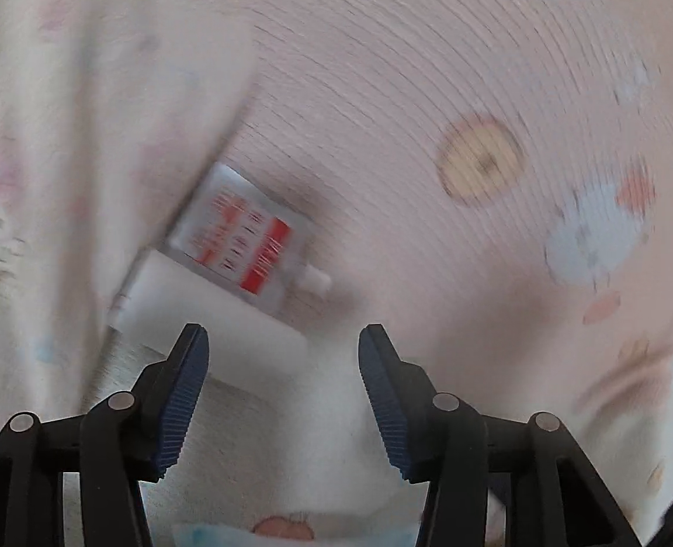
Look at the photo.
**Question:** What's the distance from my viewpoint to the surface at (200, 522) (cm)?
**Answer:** 15.6

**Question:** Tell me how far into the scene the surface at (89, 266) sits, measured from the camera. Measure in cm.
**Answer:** 11.0

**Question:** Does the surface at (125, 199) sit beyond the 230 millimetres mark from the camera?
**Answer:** no

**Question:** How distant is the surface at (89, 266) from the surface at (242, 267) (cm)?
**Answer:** 9.9

